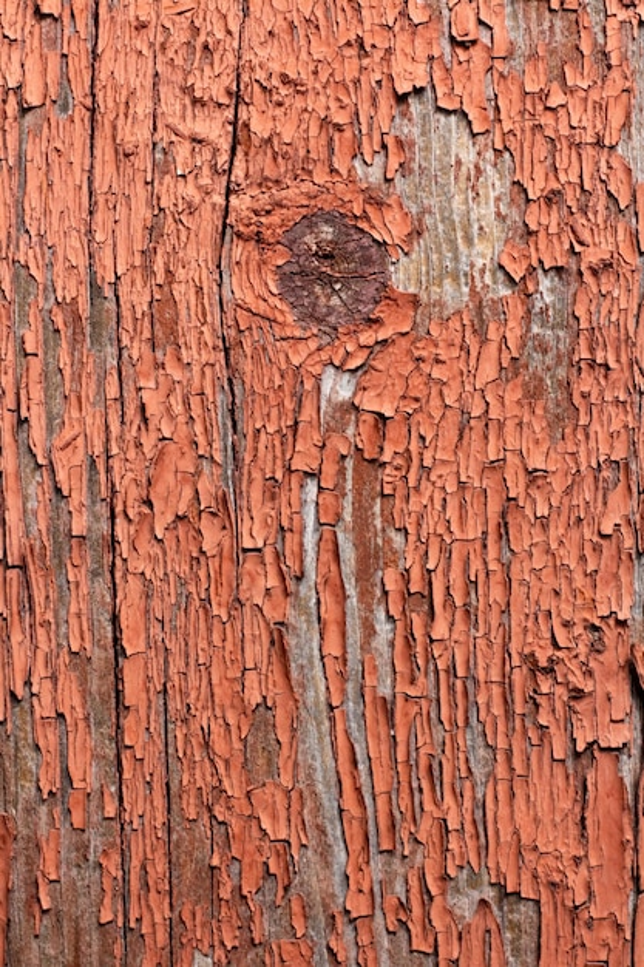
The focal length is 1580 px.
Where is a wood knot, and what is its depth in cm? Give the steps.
Position in the image: (332, 272)
Opposite edges: (318, 212), (343, 325)
Apparent span = √((343 − 318)² + (325 − 212)²) = 116 px
Physical span ≈ 2.5 cm
Distance = focal length × physical span / apparent span = 1580 × 2.5 / 116 = 34.1 cm
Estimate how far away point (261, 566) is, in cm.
34.4
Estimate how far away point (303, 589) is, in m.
0.345
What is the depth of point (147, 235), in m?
0.349
